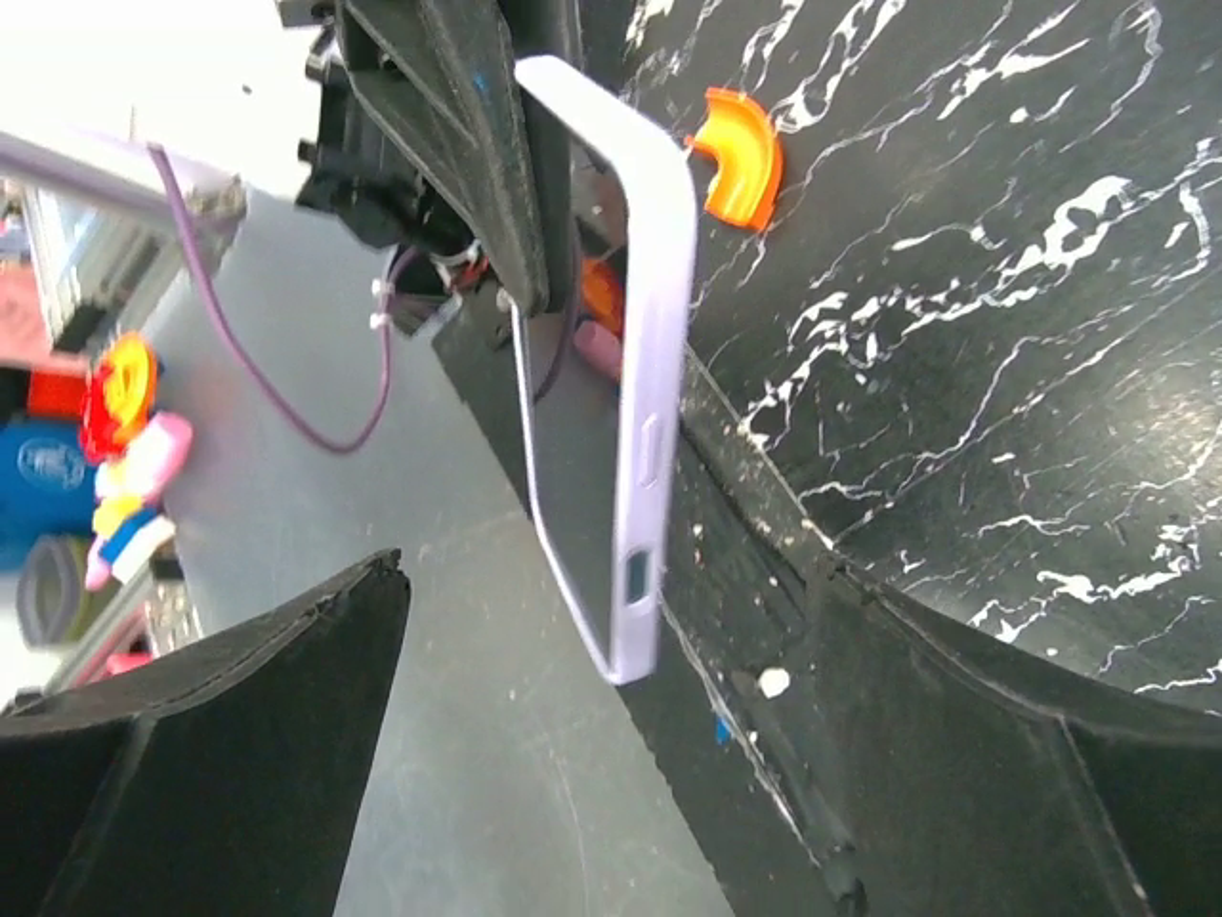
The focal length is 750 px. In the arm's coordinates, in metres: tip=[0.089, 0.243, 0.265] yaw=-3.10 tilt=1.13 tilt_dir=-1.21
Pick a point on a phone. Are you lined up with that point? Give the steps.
Phone: at (600, 434)
Going straight down, the gripper lands at: (636, 567)
Offset right in the image ≈ -0.008 m
Offset up in the image ≈ 0.029 m
Image right, in the arm's axes = (cos(yaw), sin(yaw)) = (cos(-3.10), sin(-3.10)) = (-0.999, -0.042)
Image up, in the arm's axes = (-sin(yaw), cos(yaw)) = (0.042, -0.999)
Move = offset right × image right + offset up × image up = -0.008 × (-0.999, -0.042) + 0.029 × (0.042, -0.999) = (0.009, -0.029) m
Goal = tip + move = (0.089, 0.243) + (0.009, -0.029) = (0.098, 0.214) m
Length of the move = √(0.009² + (-0.029)²) = 0.030 m
Lined up (within 0.02 m)? 0.030 ≥ 0.02, so no
